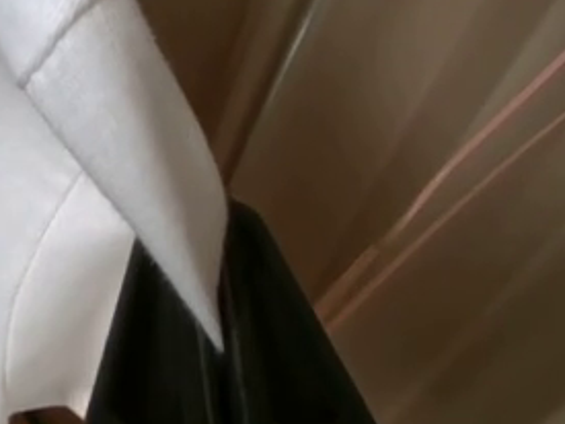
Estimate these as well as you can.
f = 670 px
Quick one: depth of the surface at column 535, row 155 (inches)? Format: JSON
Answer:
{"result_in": 21.3}
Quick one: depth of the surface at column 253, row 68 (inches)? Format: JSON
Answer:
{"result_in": 26.5}
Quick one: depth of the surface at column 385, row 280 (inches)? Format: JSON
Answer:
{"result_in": 26.0}
